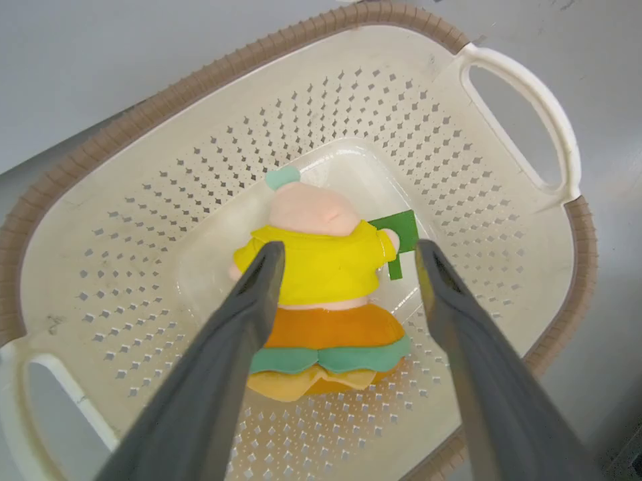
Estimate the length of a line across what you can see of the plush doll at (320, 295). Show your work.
True span ≈ 16.1 cm
Endpoints: (303, 183), (336, 390)
Span in the image = sqrt((336 - 303)^2 + (390 - 183)^2) = 210 px
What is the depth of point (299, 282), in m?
0.24
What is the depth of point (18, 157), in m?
0.27
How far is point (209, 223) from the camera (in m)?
0.30
